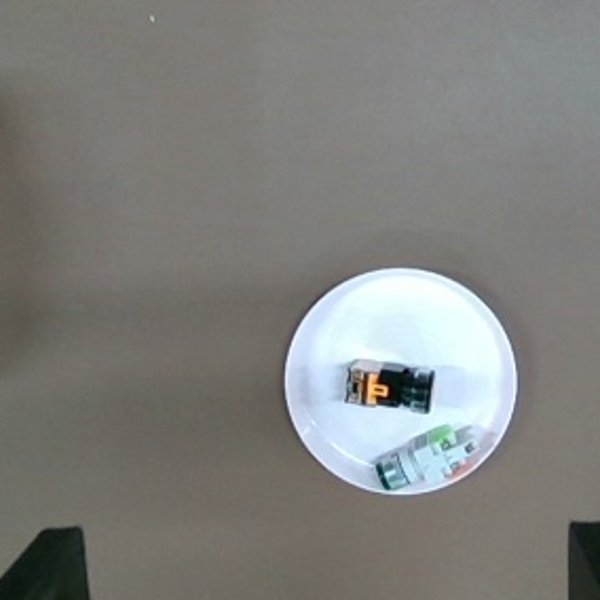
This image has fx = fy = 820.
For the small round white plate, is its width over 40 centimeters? Nope.
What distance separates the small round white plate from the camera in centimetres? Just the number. 66.0
